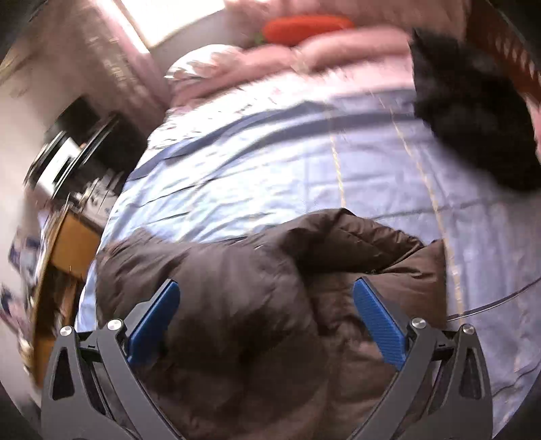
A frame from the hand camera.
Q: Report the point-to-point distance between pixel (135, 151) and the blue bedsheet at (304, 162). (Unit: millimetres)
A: 1606
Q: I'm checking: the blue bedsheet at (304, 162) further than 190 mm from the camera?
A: yes
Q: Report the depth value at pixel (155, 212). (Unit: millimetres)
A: 464
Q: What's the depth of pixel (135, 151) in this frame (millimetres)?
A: 1380
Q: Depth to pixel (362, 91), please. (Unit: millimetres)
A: 437
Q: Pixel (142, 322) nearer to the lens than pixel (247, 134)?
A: yes
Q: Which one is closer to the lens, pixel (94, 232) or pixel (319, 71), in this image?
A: pixel (319, 71)
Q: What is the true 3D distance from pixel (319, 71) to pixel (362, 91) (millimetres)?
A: 277
